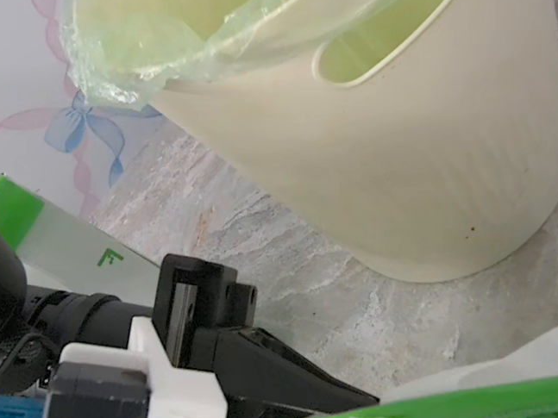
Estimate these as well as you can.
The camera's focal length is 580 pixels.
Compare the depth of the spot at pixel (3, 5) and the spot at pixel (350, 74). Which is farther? The spot at pixel (3, 5)
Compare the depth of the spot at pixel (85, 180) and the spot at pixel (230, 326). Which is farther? The spot at pixel (85, 180)
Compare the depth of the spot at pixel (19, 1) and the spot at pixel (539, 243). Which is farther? The spot at pixel (19, 1)
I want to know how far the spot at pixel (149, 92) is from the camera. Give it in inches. About 10.0 inches
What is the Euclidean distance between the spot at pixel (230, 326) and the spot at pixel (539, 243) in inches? About 11.4 inches
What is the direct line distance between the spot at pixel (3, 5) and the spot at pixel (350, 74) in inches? About 23.0 inches
